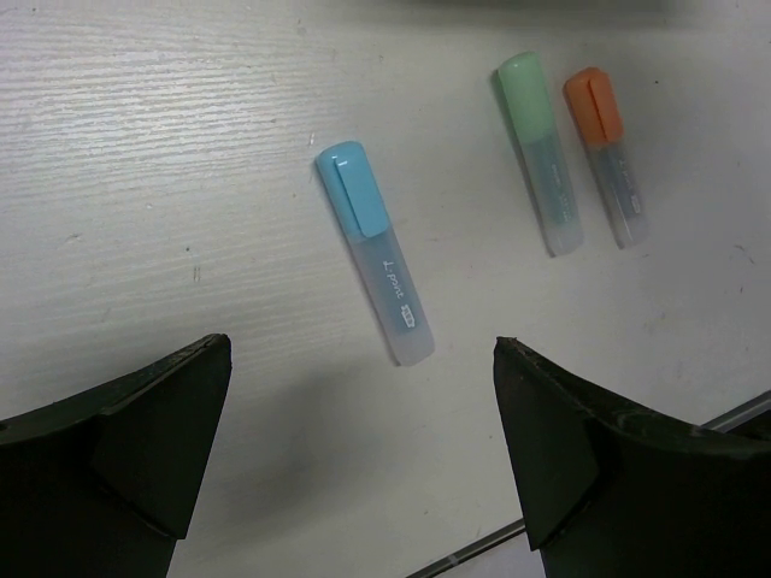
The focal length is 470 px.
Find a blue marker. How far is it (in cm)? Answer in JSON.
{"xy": [343, 165], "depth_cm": 21.7}
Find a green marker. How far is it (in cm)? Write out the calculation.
Pixel: (521, 72)
Endpoints: (516, 56), (569, 252)
Size in pixels = sqrt((569 - 516)^2 + (252 - 56)^2) = 203 px
True size: about 11.8 cm
Distance from the camera = focal length * true size / size in pixels = 470 * 11.8 / 203 = 27.3 cm
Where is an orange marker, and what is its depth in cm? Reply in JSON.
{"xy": [587, 90], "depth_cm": 27.6}
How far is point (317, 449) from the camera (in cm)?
24.6
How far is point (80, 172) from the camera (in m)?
0.187
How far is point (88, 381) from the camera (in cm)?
19.7
